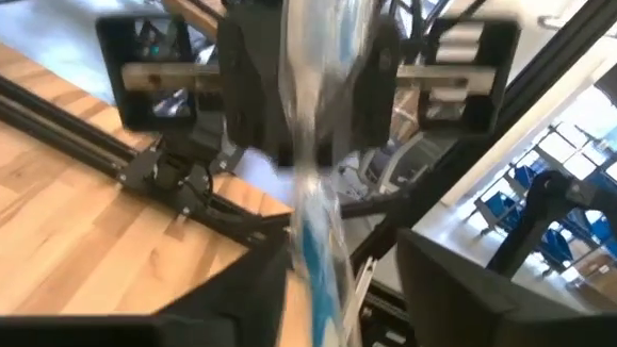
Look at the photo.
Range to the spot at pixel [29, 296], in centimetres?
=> 36.2 cm
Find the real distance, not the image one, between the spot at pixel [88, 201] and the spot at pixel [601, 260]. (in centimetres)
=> 561.9 cm
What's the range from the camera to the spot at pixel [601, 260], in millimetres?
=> 4248 mm
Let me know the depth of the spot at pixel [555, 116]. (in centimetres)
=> 400.1 cm
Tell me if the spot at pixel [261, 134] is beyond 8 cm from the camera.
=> Yes
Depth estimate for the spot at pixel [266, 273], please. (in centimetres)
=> 7.5 cm
